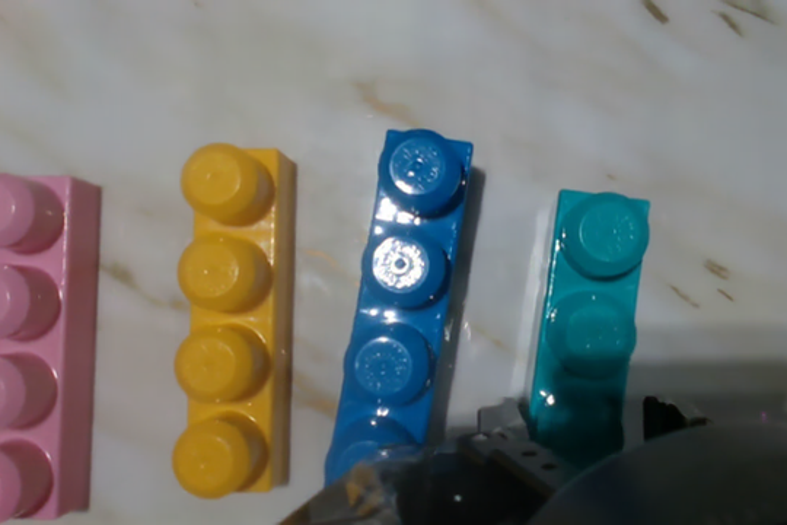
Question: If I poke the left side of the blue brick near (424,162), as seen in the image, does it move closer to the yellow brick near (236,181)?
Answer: no

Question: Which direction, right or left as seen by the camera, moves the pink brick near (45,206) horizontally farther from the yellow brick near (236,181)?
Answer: left

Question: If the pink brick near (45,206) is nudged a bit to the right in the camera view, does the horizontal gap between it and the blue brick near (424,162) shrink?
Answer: yes

